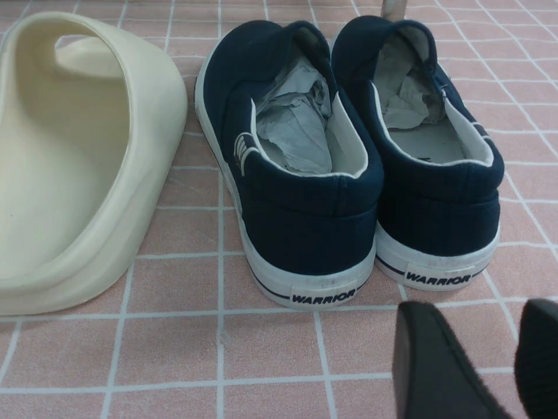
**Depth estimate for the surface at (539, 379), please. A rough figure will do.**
5 inches.

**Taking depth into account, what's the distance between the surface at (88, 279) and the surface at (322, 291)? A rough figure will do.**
5 inches.

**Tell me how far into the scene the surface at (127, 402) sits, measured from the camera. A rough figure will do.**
9 inches.

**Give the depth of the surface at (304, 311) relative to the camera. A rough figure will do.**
11 inches.

